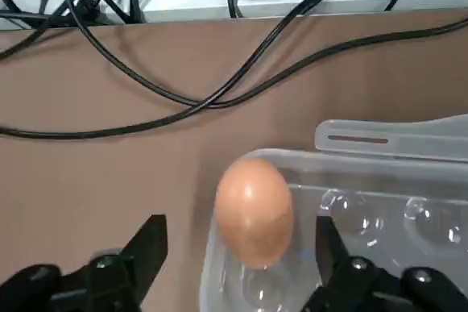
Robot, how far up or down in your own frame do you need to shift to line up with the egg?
Up by 0.009 meters
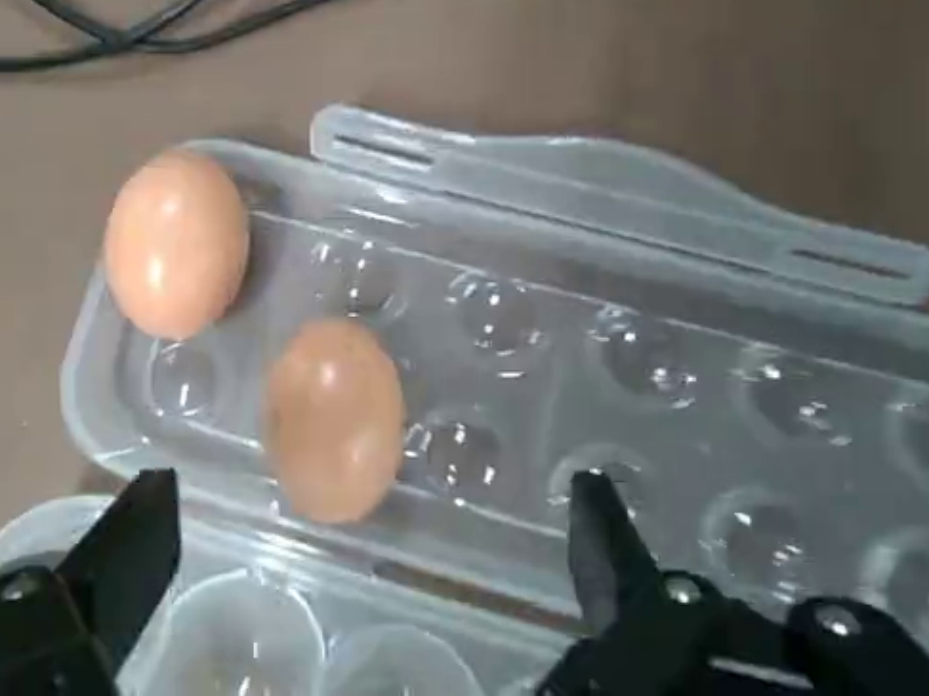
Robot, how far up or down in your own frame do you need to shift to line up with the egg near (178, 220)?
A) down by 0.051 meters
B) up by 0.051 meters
B) up by 0.051 meters
